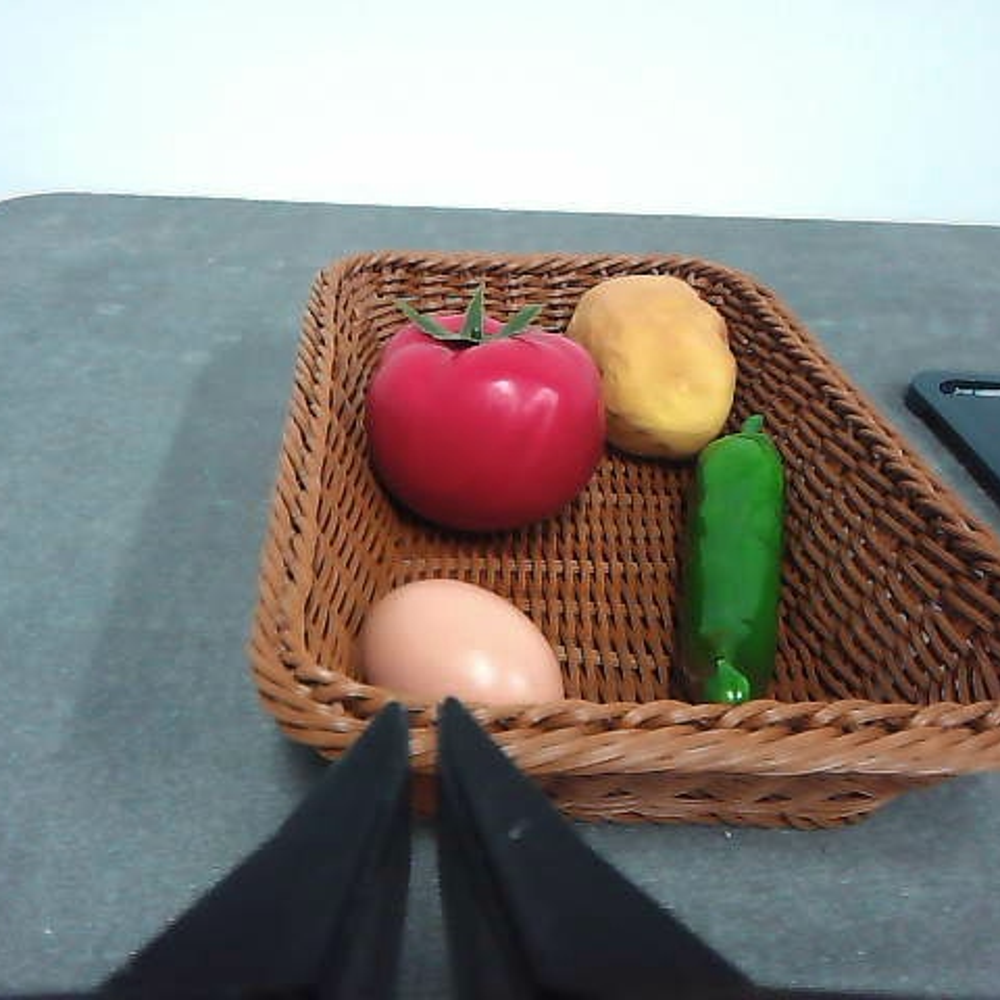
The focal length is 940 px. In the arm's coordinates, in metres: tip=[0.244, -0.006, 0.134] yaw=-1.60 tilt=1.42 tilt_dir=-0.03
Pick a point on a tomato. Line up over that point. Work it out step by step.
Tomato: at (484, 417)
Going straight down, the gripper lands: below the image
Offset right in the image ≈ 0.019 m
Offset up in the image ≈ 0.184 m
Image right, in the arm's axes = (cos(yaw), sin(yaw)) = (cos(-1.60), sin(-1.60)) = (-0.029, -1.000)
Image up, in the arm's axes = (-sin(yaw), cos(yaw)) = (1.000, -0.029)
Move = offset right × image right + offset up × image up = 0.019 × (-0.029, -1.000) + 0.184 × (1.000, -0.029) = (0.183, -0.024) m
Target = tip + move = (0.244, -0.006) + (0.183, -0.024) = (0.427, -0.030) m
Length of the move = √(0.183² + (-0.024)²) = 0.185 m
Lined up before the move (within 0.02 m)? 0.185 ≥ 0.02, so no
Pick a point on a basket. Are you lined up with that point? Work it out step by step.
Basket: at (923, 671)
Going straight down, the gripper lands: below the image
Offset right in the image ≈ 0.132 m
Offset up in the image ≈ 0.105 m
Image right, in the arm's axes = (cos(yaw), sin(yaw)) = (cos(-1.60), sin(-1.60)) = (-0.029, -1.000)
Image up, in the arm's axes = (-sin(yaw), cos(yaw)) = (1.000, -0.029)
Move = offset right × image right + offset up × image up = 0.132 × (-0.029, -1.000) + 0.105 × (1.000, -0.029) = (0.101, -0.135) m
Target = tip + move = (0.244, -0.006) + (0.101, -0.135) = (0.345, -0.141) m
Length of the move = √(0.101² + (-0.135)²) = 0.169 m
Lined up (within 0.02 m)? 0.169 ≥ 0.02, so no
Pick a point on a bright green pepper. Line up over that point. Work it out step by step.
Bright green pepper: at (734, 515)
Going straight down, the gripper lands: below the image
Offset right in the image ≈ 0.100 m
Offset up in the image ≈ 0.172 m
Image right, in the arm's axes = (cos(yaw), sin(yaw)) = (cos(-1.60), sin(-1.60)) = (-0.029, -1.000)
Image up, in the arm's axes = (-sin(yaw), cos(yaw)) = (1.000, -0.029)
Move = offset right × image right + offset up × image up = 0.100 × (-0.029, -1.000) + 0.172 × (1.000, -0.029) = (0.169, -0.105) m
Target = tip + move = (0.244, -0.006) + (0.169, -0.105) = (0.413, -0.111) m
Length of the move = √(0.169² + (-0.105)²) = 0.199 m
Lined up before the move (within 0.02 m)? 0.199 ≥ 0.02, so no
